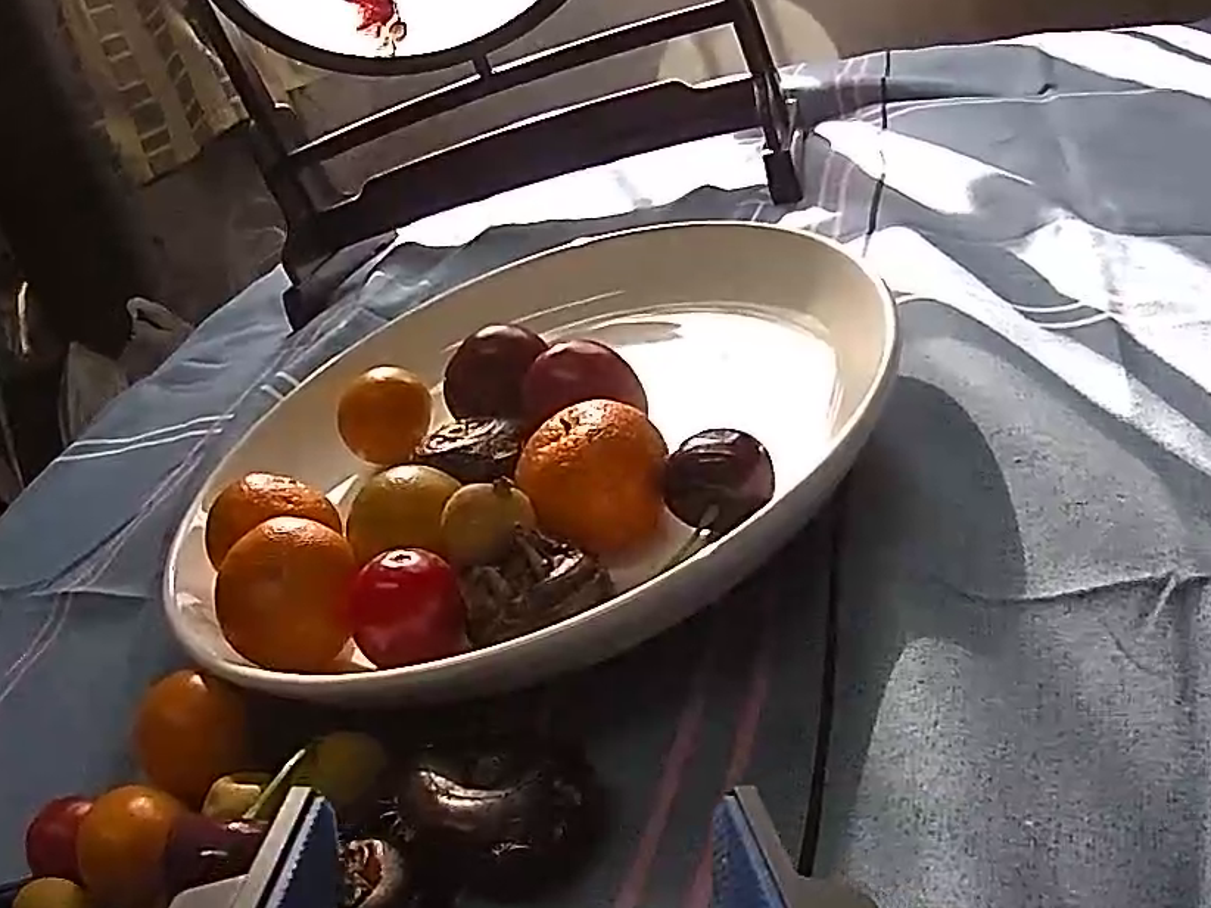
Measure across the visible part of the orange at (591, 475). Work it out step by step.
True span ~ 3.8 cm
Opposite edges: (517, 470), (660, 481)
Apparent span = sqrt((660 - 517)**2 + (481 - 470)**2) = 143 px
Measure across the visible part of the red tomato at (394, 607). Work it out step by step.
True span ~ 3.0 cm
Opposite edges: (349, 615), (461, 596)
Apparent span = sqrt((461 - 349)**2 + (615 - 596)**2) = 114 px
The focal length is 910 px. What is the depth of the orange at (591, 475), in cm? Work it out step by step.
Distance = focal length * true span / apparent span = 910 * 3.8 / 143 = 24.2 cm
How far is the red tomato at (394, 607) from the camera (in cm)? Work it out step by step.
Distance = focal length * true span / apparent span = 910 * 3.0 / 114 = 23.9 cm
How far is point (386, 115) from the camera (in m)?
0.555
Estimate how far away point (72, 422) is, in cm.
126.0
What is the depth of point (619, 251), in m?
0.367
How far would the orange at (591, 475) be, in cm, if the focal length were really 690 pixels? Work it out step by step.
Distance = focal length * true span / apparent span = 690 * 3.8 / 143 = 18.3 cm
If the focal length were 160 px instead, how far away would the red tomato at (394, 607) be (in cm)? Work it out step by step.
Distance = focal length * true span / apparent span = 160 * 3.0 / 114 = 4.2 cm
